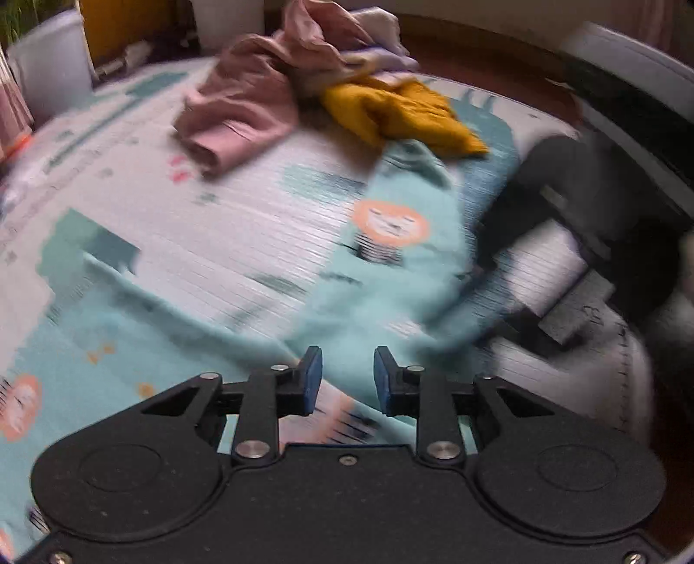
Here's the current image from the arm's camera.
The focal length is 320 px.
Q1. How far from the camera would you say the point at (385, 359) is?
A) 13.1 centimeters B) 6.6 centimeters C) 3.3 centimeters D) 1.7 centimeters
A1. A

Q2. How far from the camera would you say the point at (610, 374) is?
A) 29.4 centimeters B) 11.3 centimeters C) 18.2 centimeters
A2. C

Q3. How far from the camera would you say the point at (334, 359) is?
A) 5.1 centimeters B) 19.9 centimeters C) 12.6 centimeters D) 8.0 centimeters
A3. B

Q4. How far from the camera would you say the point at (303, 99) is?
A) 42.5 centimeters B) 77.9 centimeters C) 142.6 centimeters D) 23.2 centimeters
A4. A

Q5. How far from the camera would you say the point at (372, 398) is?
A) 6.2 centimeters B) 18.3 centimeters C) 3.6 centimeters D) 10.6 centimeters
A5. B

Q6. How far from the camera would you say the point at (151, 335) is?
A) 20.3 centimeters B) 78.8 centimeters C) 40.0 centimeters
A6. A

